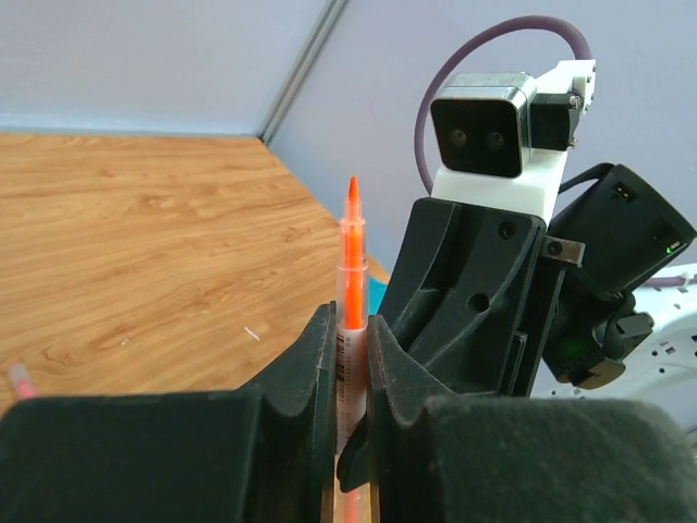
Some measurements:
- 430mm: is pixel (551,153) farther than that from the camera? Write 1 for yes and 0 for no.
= 0
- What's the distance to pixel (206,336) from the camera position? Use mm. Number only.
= 521
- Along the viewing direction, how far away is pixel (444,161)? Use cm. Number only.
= 21.3
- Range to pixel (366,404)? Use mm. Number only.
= 140
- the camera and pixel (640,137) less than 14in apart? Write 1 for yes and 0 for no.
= 0
